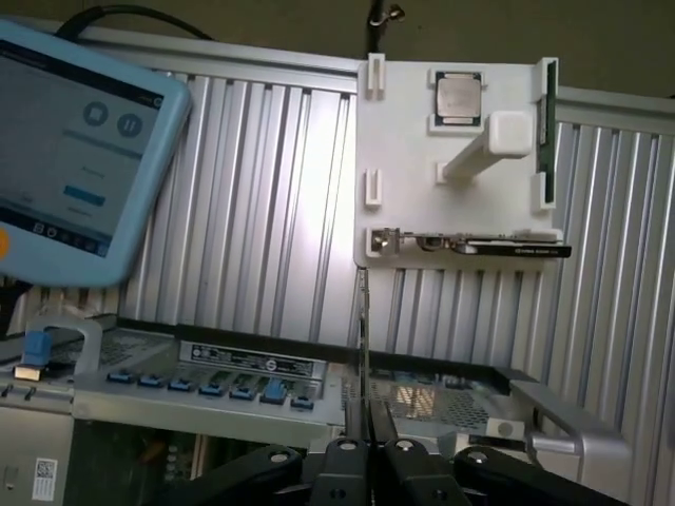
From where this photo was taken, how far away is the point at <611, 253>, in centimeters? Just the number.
42.2
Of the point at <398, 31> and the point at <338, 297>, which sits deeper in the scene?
point at <398, 31>
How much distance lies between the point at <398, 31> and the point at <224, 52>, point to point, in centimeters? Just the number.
106.7
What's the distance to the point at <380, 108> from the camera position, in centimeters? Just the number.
41.8
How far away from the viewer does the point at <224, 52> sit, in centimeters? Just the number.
42.7
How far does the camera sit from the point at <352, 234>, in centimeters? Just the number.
42.3
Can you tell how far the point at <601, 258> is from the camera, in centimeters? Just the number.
42.2
